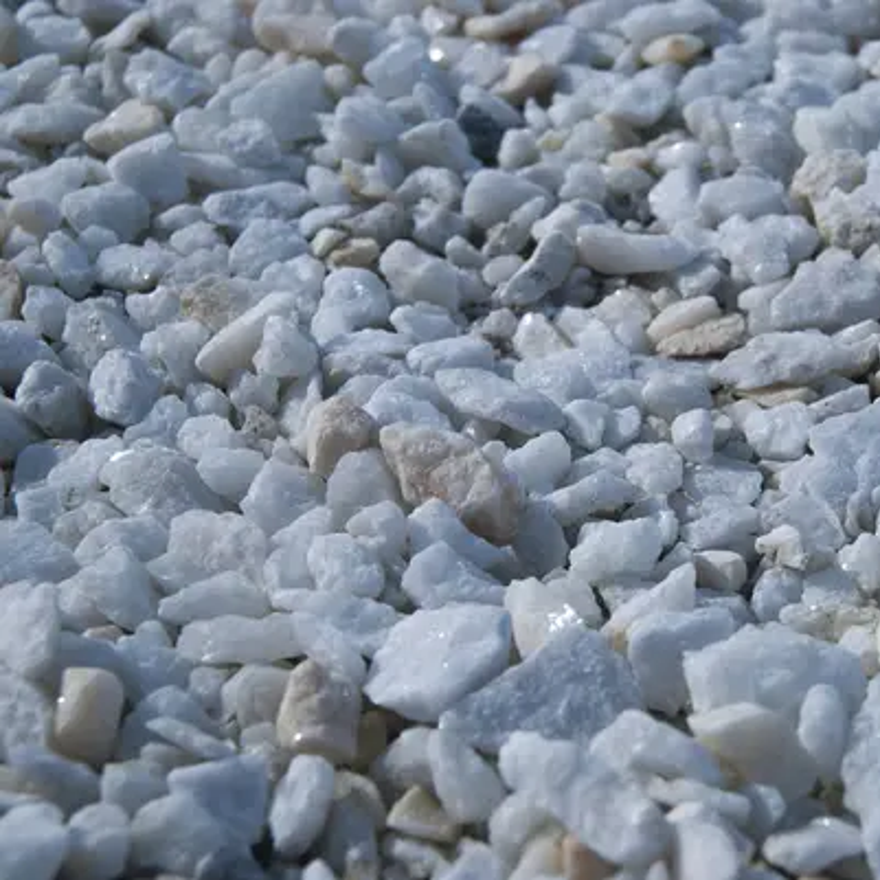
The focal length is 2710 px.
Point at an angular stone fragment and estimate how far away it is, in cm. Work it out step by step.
Location: (549, 694)
Edge pixels: (440, 725), (630, 670)
Span in pixels = √((630 − 440)² + (725 − 670)²) = 198 px
Real span ≈ 2.9 cm
Depth = focal length × real span ÷ span in pixels = 2710 × 2.9 ÷ 198 = 39.7 cm
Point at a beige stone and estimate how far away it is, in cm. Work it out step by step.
Location: (88, 714)
Edge pixels: (84, 762), (93, 668)
Span in pixels = √((93 − 84)² + (762 − 668)²) = 94 px
Real span ≈ 1.4 cm
Depth = focal length × real span ÷ span in pixels = 2710 × 1.4 ÷ 94 = 40.4 cm
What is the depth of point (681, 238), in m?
0.516
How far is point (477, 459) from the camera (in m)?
0.442
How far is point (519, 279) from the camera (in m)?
0.505
